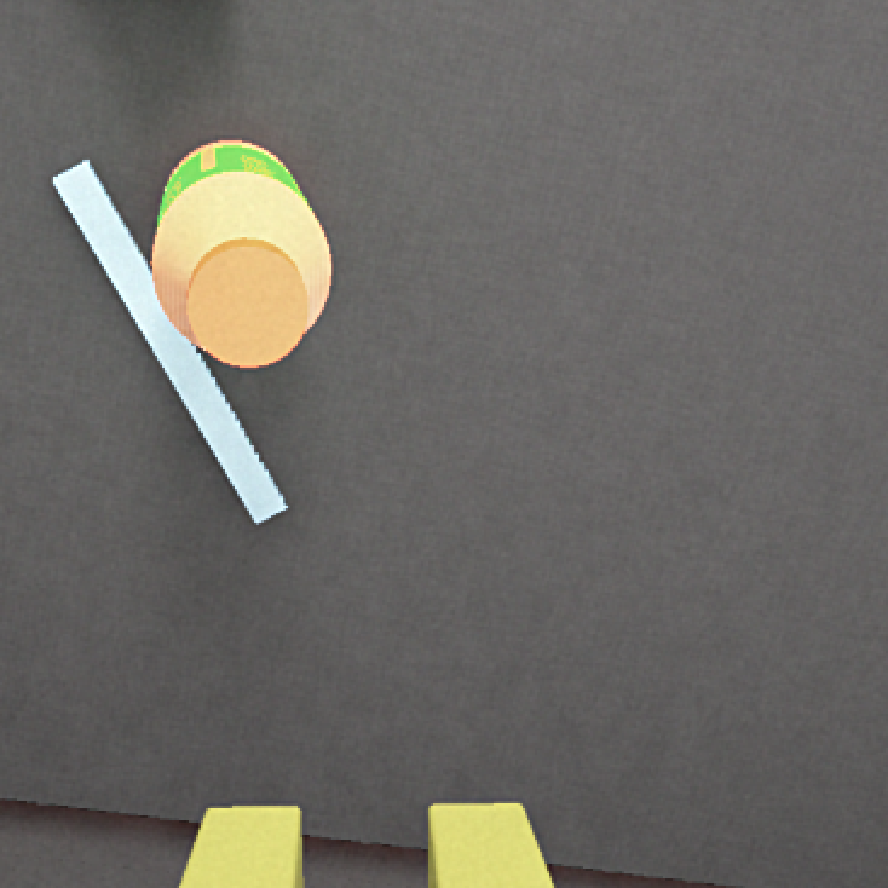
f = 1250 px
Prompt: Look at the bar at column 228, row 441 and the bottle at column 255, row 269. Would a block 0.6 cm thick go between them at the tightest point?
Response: Yes

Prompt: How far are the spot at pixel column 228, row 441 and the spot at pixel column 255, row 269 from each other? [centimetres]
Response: 17.7 cm

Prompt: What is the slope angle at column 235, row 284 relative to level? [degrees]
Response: 0 degrees

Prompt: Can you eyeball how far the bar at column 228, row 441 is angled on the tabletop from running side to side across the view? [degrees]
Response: 65 degrees

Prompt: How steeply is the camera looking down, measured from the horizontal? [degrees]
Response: 69 degrees

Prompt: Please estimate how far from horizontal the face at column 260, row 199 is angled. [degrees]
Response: 69 degrees

